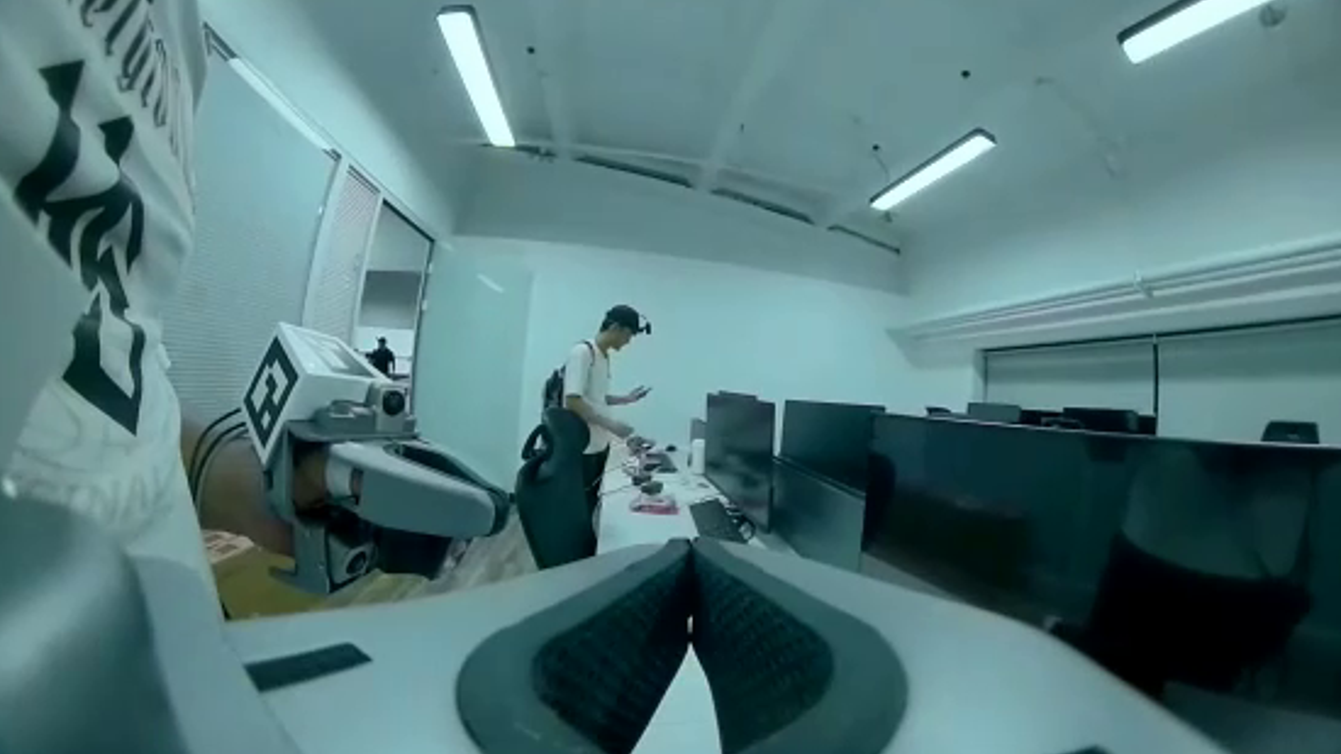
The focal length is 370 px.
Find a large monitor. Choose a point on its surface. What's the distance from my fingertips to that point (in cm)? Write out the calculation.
Where the fingertips would meet: at (666, 533), depth ≈ 10.7 cm
Large monitor: at (742, 425), depth ≈ 118.6 cm
Forward = object depth - fingertip depth = 118.6 - 10.7 = 107.9 cm
Right of the fingertips ≈ 18.0 cm
Down from the fingertips ≈ 16.3 cm
Straight-line distance = √(forward² + right² + down²) = √(107.9² + 18.0² + 16.3²) = 110.6 cm
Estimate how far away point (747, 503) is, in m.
1.11
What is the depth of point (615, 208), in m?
3.55
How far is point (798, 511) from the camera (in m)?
1.04
